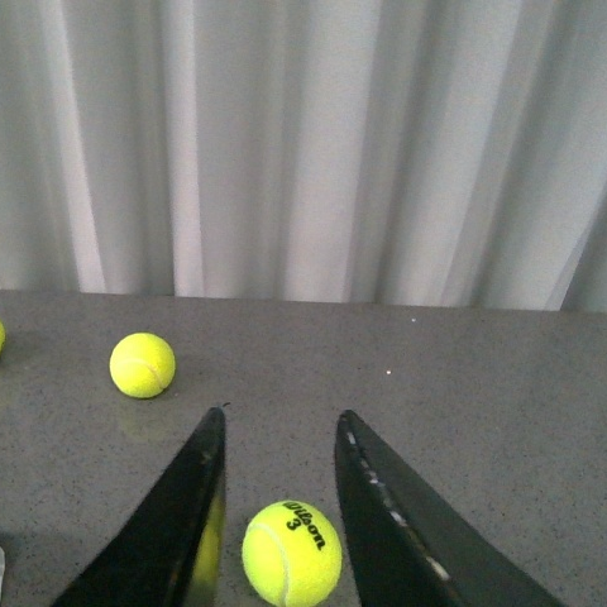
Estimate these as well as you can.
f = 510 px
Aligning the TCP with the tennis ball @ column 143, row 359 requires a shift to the left.
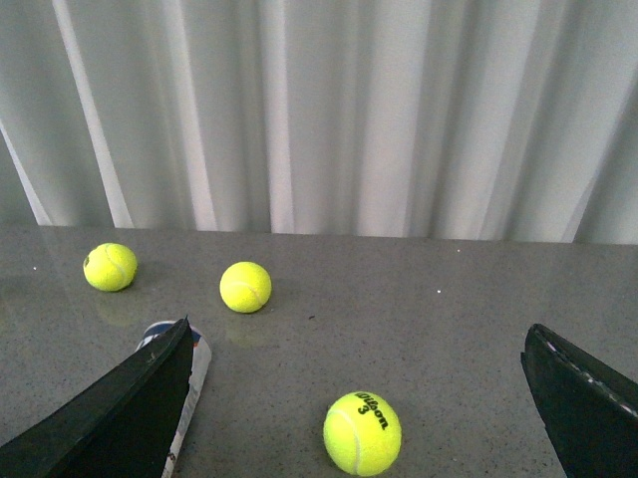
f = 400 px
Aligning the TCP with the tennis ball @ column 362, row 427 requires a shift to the right.
